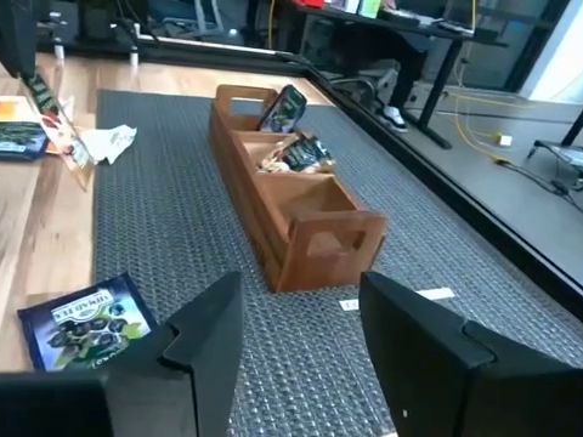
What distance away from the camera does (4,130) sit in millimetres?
363

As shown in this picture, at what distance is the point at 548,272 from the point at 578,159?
330.4 cm

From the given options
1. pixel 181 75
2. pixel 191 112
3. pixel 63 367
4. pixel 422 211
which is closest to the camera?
pixel 63 367

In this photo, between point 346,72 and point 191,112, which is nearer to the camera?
point 191,112

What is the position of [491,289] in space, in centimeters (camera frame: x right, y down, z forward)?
(16.6, 5.9, 33.5)

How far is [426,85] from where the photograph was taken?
387.5cm

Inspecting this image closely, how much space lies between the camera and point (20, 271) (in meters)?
0.239

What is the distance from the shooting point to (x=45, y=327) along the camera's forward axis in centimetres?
20.9

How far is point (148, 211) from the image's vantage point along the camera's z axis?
1.044 feet

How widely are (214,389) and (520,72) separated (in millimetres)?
5362

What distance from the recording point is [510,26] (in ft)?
13.715

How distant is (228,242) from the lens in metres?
0.312

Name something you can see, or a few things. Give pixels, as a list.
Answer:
- tray (288, 208)

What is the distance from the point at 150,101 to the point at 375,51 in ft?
9.367

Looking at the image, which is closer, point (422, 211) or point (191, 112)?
point (422, 211)

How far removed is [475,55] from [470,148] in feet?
5.374

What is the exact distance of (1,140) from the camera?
34.7 centimetres

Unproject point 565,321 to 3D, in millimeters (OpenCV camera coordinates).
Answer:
(217, 82, 322)
